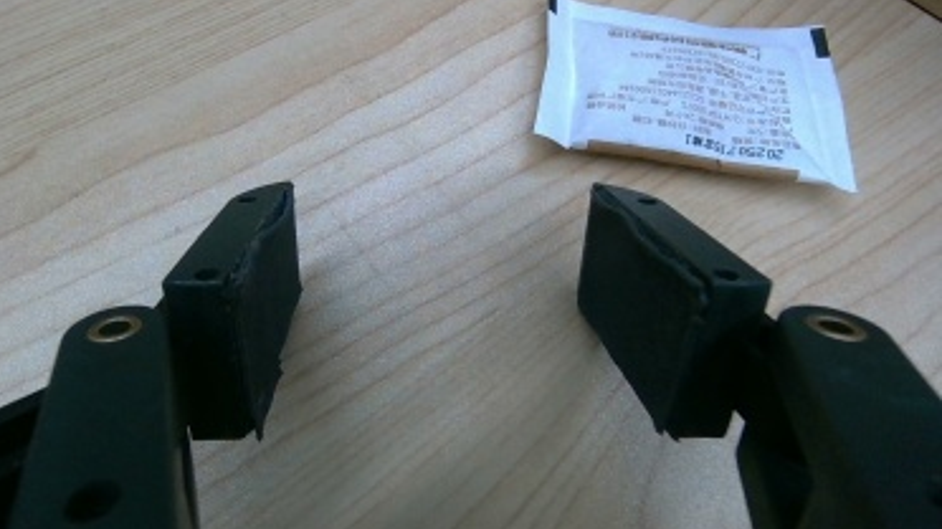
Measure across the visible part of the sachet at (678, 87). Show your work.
Actual size ≈ 6.6 cm
Endpoints: (546, 70), (842, 110)
Size in pixels = sqrt((842 - 546)^2 + (110 - 70)^2) = 299 px
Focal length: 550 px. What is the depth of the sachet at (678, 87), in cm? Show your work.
Distance = focal length * actual size / size in pixels = 550 * 6.6 / 299 = 12.1 cm
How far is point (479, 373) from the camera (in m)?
0.10
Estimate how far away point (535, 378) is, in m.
0.10
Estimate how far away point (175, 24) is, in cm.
13.5
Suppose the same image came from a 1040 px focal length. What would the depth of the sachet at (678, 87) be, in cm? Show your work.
Distance = focal length * actual size / size in pixels = 1040 * 6.6 / 299 = 23.0 cm
